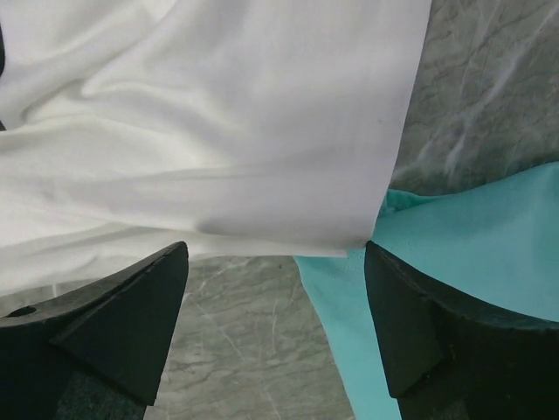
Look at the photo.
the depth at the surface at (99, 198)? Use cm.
Maybe 18.7 cm.
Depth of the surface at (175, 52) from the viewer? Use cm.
Somewhere near 15.4 cm.
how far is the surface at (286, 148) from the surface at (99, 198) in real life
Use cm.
Roughly 10.7 cm.
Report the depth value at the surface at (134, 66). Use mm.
I'd say 157 mm.
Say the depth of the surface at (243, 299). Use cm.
Roughly 21.8 cm.
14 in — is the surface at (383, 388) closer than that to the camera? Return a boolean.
True
